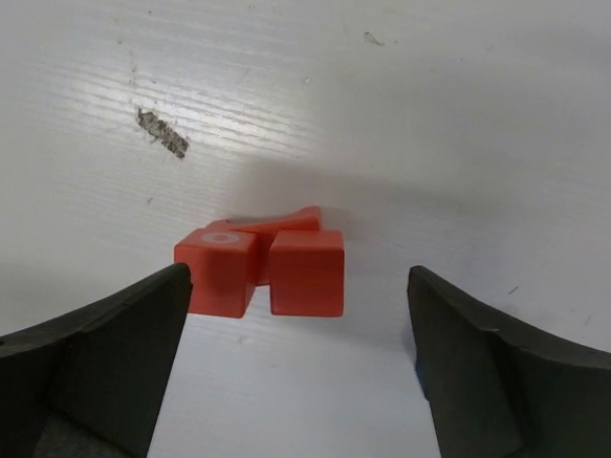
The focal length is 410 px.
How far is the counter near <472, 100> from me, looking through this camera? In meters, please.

0.200

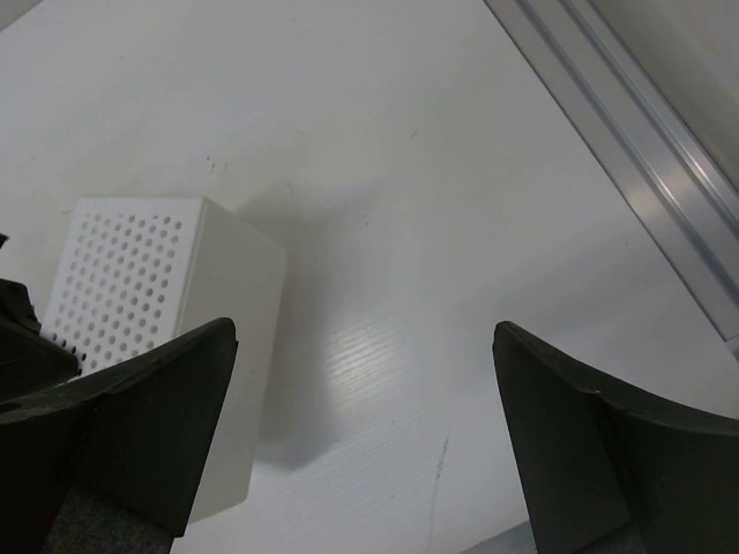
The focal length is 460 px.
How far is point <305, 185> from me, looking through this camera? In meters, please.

0.411

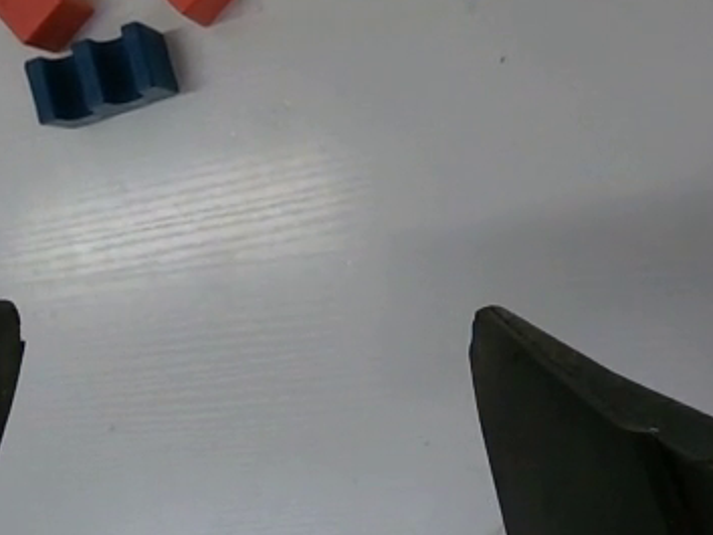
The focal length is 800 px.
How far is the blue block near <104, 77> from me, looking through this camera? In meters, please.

0.336

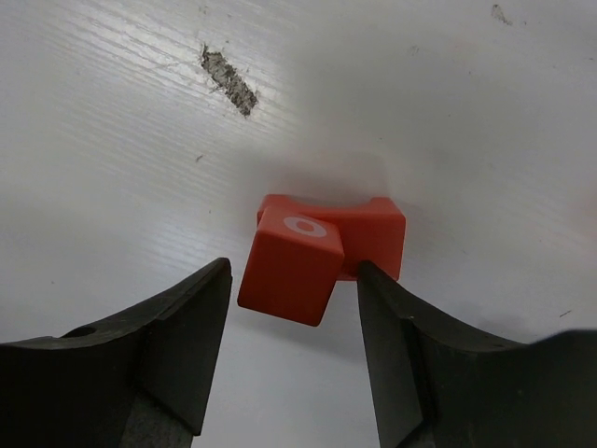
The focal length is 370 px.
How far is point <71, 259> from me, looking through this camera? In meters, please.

0.183

